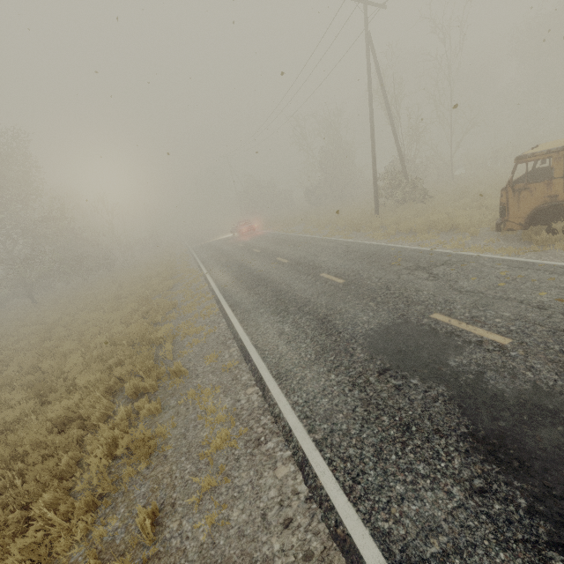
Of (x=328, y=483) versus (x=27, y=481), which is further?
(x=27, y=481)

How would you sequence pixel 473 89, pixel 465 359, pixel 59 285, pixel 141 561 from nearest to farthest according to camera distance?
pixel 141 561, pixel 465 359, pixel 59 285, pixel 473 89

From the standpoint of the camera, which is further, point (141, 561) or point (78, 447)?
point (78, 447)

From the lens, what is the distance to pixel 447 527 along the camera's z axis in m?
2.71

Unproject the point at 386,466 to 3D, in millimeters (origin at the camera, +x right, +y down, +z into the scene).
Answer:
(1264, 2234, 3412)

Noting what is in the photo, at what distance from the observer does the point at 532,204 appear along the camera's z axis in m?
8.34

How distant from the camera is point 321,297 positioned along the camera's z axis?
855 centimetres

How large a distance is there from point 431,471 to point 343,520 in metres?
1.12

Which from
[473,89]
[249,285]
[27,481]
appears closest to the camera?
[27,481]

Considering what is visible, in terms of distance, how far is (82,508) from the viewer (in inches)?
166

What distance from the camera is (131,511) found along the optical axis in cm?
405

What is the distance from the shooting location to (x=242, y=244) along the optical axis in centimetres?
2341

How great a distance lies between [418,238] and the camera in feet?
40.2

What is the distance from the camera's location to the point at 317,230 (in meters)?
21.2

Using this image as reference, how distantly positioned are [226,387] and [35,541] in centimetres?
338

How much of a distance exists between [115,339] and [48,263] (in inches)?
745

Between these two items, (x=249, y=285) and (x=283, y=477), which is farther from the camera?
(x=249, y=285)

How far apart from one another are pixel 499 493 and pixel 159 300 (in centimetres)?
1328

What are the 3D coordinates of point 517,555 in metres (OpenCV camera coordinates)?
(2.00, 2.32, 2.39)
